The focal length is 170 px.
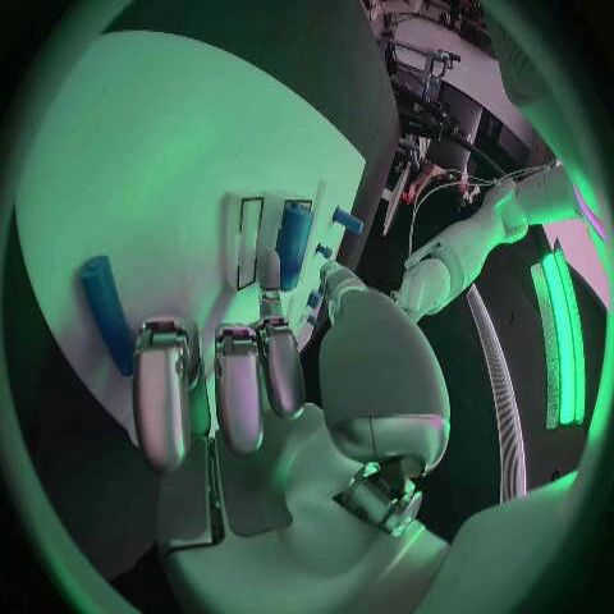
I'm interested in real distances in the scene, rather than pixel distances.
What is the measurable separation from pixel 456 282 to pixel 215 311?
40.0cm

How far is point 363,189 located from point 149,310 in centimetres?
39.1

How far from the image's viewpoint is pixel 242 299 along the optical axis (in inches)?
5.89

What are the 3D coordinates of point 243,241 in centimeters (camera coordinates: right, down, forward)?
(-3.8, -3.4, 10.8)

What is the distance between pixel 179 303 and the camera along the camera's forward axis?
0.093 m

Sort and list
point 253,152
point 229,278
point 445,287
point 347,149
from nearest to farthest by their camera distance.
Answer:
point 253,152, point 229,278, point 347,149, point 445,287

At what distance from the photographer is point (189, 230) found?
0.081 meters

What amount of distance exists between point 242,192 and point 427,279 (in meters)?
0.320

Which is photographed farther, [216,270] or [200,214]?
[216,270]

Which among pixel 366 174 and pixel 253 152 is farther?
pixel 366 174

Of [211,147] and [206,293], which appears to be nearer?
[211,147]

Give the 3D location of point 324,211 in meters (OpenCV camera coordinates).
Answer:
(0.029, -0.097, 0.209)

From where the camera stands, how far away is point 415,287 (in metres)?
0.282

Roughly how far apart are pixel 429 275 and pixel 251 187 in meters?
0.317

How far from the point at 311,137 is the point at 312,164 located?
0.023 m

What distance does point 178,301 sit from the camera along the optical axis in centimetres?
9.2

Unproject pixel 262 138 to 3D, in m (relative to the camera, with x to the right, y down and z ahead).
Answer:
(-0.025, -0.087, 0.091)

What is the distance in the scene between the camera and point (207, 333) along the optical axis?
4.97 inches

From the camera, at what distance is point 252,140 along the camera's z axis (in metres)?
0.086

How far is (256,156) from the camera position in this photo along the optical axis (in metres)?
0.094

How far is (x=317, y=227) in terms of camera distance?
0.689 feet

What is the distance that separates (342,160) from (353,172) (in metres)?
0.058

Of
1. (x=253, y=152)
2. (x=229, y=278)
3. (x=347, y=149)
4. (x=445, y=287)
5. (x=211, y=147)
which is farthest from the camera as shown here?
(x=445, y=287)
